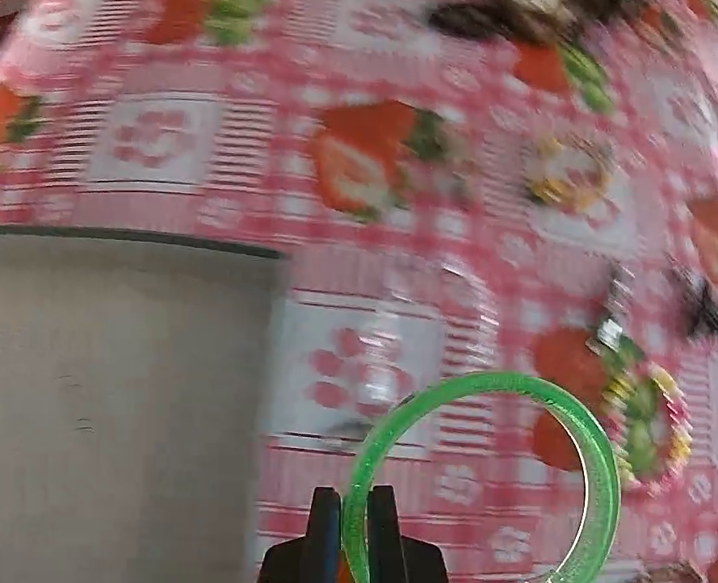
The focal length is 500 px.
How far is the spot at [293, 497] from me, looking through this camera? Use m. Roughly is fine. Approx. 0.22 metres.
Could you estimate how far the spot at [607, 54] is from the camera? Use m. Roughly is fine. Approx. 0.36 metres.
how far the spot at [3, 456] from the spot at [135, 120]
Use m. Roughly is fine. Approx. 0.21 metres.
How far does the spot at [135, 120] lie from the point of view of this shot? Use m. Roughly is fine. Approx. 0.28 metres.
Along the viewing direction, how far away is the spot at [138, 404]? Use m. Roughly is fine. Approx. 0.21 metres.
